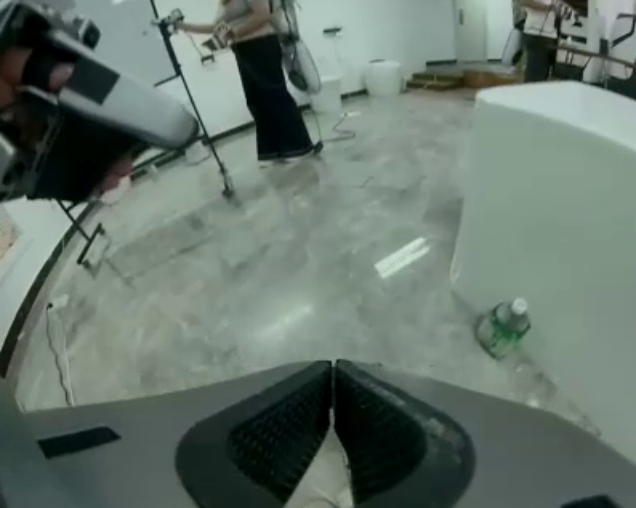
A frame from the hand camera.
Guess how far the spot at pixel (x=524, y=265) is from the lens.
Around 0.428 m.
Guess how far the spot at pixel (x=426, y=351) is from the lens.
Around 0.612 m.
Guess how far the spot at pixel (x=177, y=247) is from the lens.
Around 1.315 m.
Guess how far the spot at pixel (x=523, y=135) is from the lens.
Around 0.314 m.
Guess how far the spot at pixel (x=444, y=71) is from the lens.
Around 3.105 m.
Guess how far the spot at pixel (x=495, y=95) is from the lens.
Around 0.365 m.
